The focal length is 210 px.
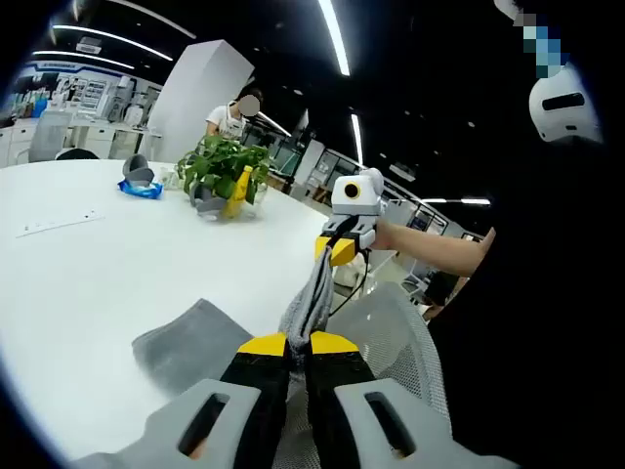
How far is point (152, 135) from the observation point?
2.133 metres

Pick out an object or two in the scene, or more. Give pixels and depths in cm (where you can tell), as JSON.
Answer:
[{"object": "grey towel", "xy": [190, 342], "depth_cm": 24.2}, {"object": "white table", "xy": [88, 283]}, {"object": "potted plant", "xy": [225, 172], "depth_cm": 69.3}]

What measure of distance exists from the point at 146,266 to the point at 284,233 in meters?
0.633

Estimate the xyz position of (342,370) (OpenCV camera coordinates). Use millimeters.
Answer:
(15, 52, 68)

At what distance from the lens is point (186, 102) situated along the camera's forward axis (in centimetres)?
223.9

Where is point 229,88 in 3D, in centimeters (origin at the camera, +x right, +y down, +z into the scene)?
(-131.1, -261.9, 275.7)

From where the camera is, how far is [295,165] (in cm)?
202.0

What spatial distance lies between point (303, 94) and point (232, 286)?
447.1 cm

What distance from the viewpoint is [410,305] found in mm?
306

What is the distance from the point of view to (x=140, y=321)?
0.216 meters

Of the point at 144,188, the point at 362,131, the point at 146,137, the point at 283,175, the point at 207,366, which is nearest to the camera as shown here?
the point at 207,366

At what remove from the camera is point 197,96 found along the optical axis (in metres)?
2.328

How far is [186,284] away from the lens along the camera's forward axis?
0.348 metres

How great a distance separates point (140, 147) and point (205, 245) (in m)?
3.497

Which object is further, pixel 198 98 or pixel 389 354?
pixel 198 98

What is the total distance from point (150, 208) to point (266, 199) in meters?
0.873

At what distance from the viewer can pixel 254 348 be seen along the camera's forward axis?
0.280ft

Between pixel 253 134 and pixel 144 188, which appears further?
pixel 253 134
